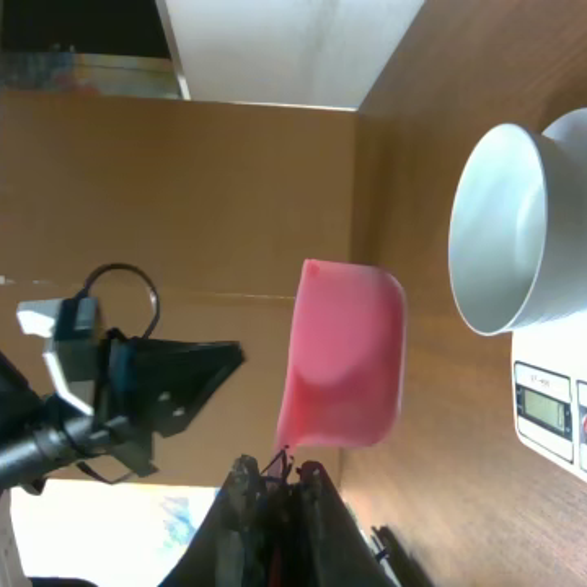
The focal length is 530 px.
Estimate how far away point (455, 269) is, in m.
0.359
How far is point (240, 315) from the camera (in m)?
1.120
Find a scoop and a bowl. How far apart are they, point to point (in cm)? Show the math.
Scoop: at (343, 397), depth ≈ 10.7 cm
Bowl: at (524, 198), depth ≈ 34.4 cm
Difference across the image ≈ 16.5 cm
Depth difference = 34.4 − 10.7 = 23.7 cm
Distance = √(difference across the image² + depth difference²) = √(16.5² + 23.7²) = 28.9 cm
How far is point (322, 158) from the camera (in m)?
1.134
